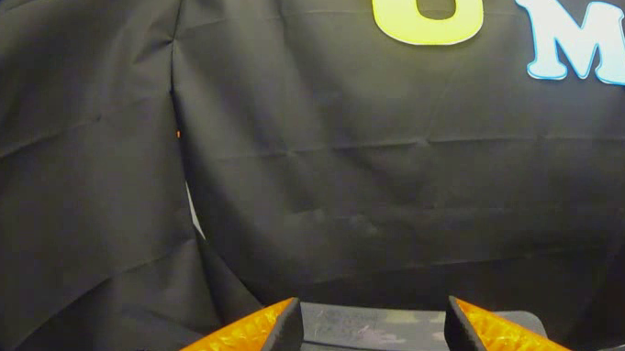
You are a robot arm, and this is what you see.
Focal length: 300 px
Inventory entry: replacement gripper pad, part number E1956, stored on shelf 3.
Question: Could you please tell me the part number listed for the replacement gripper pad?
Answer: The part number listed is E1956.

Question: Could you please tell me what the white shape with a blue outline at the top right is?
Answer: A letter M

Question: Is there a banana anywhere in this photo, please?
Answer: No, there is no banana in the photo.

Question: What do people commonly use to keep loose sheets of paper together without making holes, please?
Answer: A paper clip

Question: Taking depth into account, what's the distance between the black cloth wall at column 353, row 170 and the spot at column 427, row 202 in mm? No need to be exact. Number only.
Answer: 205

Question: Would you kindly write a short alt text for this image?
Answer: A gripper with two orange fingers points towards a creased black fabric backdrop with colourful cut-out characters near the top.

